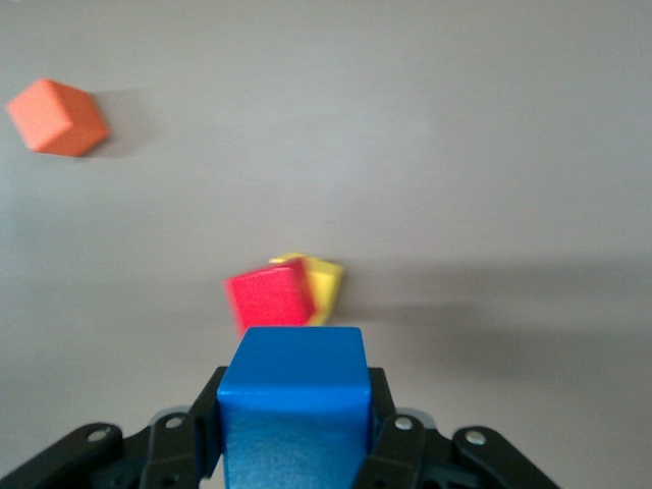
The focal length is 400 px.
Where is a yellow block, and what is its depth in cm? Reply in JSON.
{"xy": [324, 274], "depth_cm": 33.7}
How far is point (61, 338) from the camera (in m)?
0.44
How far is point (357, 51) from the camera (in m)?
0.34
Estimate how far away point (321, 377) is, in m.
0.13
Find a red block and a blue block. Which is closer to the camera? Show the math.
Red block: at (270, 295), depth ~ 29.0 cm
Blue block: at (295, 387), depth ~ 12.7 cm
Depths: 12.7 < 29.0
Closer: blue block
